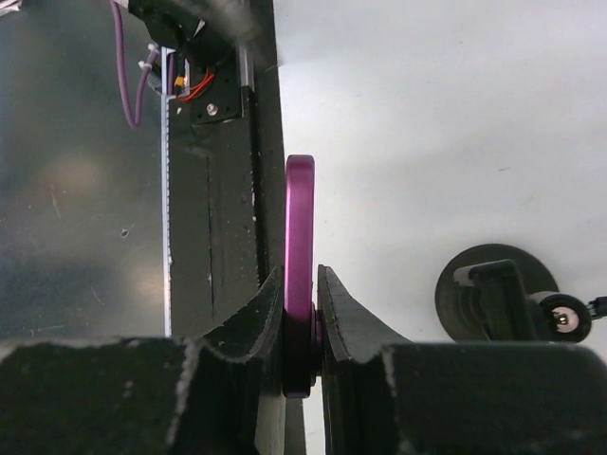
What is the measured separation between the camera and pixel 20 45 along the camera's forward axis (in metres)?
0.608

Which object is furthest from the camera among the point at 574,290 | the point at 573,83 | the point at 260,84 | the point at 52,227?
the point at 52,227

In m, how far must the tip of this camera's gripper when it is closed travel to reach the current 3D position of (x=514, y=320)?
0.117

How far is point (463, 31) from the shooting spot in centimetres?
41.2

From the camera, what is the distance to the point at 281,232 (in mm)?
442

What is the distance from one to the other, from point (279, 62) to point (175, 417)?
499 mm

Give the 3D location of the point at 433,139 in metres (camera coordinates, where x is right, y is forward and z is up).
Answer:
(0.138, 0.405, 0.099)

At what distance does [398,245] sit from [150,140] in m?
0.359

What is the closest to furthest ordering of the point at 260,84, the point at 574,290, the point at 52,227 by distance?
the point at 574,290 → the point at 260,84 → the point at 52,227

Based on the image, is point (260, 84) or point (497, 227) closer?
point (497, 227)

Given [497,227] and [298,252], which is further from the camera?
[497,227]

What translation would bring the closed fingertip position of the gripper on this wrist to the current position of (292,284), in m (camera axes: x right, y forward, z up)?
(-0.003, -0.047, 0.002)

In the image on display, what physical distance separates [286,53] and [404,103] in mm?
167

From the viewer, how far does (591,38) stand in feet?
1.232

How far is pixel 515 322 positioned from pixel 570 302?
4.0cm

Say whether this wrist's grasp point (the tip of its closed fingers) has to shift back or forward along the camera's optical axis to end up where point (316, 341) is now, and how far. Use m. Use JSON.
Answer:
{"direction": "back", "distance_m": 0.045}

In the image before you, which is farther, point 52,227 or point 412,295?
point 52,227

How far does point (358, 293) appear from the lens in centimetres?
40.5

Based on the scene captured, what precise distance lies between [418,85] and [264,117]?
0.190 m

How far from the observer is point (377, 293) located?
1.309 ft

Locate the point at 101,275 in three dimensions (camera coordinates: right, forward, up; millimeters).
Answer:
(-278, 497, -61)

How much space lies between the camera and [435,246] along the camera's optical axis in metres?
0.389

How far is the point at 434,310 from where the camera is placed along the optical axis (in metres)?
0.380

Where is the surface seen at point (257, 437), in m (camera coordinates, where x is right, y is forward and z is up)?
(-0.009, 0.068, -0.038)

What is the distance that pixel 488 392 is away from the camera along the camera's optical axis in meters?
0.032

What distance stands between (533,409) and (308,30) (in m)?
0.513

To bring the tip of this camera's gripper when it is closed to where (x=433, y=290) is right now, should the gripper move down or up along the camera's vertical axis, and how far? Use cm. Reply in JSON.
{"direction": "down", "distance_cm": 4.6}
